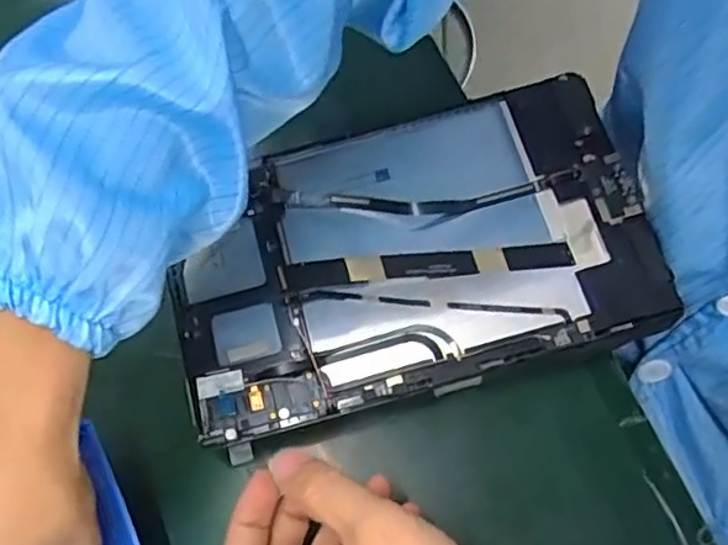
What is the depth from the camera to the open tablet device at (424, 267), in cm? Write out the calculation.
Edges: (178, 335), (637, 189)
Physical size parallel to the image plane: about 24.6 cm
Size in the image = sqrt((637 - 178)^2 + (335 - 189)^2) = 482 px
Focal length: about 690 px
Depth = focal length * physical size / size in the image = 690 * 24.6 / 482 = 35.2 cm
